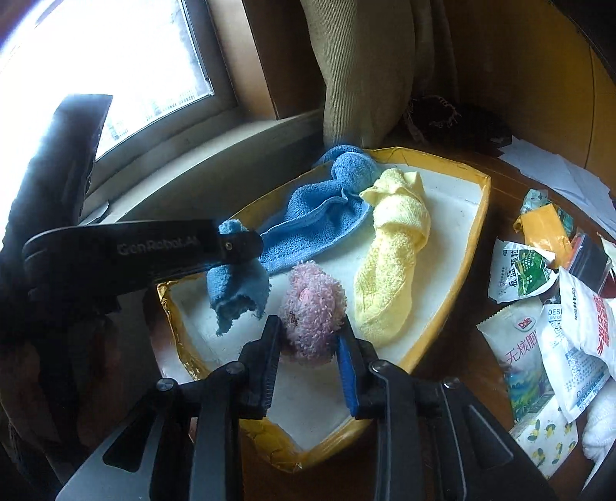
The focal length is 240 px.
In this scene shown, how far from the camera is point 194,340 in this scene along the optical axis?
0.523 ft

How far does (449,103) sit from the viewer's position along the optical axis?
0.338m

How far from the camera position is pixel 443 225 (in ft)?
0.666

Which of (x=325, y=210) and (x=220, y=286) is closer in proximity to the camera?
(x=220, y=286)

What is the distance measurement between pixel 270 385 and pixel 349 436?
37mm

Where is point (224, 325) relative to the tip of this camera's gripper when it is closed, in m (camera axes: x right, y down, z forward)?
(-0.053, 0.005, 0.011)

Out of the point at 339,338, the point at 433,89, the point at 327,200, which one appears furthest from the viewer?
the point at 433,89

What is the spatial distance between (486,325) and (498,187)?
0.237 metres

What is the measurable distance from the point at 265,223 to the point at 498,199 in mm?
291

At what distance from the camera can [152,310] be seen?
0.215 metres

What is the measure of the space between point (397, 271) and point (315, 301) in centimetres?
7.1

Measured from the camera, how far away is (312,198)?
23.2 centimetres

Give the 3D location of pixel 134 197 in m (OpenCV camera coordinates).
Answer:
(-0.196, -0.072, 0.211)

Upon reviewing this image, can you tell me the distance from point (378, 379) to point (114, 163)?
382 millimetres

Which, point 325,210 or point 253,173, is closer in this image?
point 325,210

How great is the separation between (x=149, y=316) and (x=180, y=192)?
13.8 centimetres

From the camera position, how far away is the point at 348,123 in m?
0.260

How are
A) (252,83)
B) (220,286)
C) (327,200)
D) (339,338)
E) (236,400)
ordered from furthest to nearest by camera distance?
(252,83) > (327,200) > (220,286) > (339,338) > (236,400)

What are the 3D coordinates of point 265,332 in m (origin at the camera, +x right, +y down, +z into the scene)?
(-0.018, 0.033, 0.102)

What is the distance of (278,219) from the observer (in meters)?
0.237

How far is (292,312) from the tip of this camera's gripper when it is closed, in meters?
0.025

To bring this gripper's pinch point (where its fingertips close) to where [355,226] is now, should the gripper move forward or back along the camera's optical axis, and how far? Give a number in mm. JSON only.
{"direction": "forward", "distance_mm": 79}

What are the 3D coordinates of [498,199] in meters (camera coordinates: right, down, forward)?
(0.245, -0.077, 0.221)

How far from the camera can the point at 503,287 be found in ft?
0.447

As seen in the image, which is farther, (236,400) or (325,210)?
(325,210)

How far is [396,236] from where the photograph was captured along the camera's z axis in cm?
15.9

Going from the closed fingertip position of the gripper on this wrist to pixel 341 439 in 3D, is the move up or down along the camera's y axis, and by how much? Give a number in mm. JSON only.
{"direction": "down", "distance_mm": 33}
